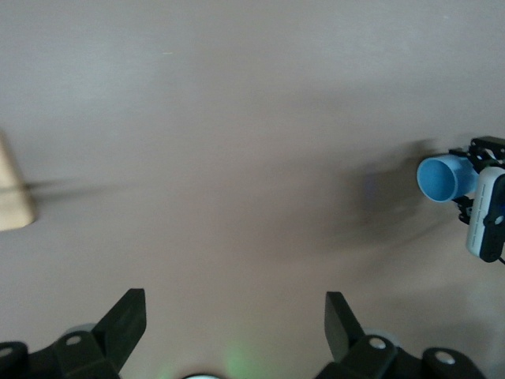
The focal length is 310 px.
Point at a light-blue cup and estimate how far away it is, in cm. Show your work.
Position in the image: (447, 177)
Opposite edges: (439, 156), (455, 197)
Size in the image = sqrt((455 - 439)^2 + (197 - 156)^2) = 44 px
True size ≈ 6.8 cm
Distance = focal length * true size / size in the image = 310 * 6.8 / 44 = 47.9 cm
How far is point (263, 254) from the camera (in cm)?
57.5
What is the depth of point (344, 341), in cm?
11.6
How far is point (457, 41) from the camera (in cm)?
48.9
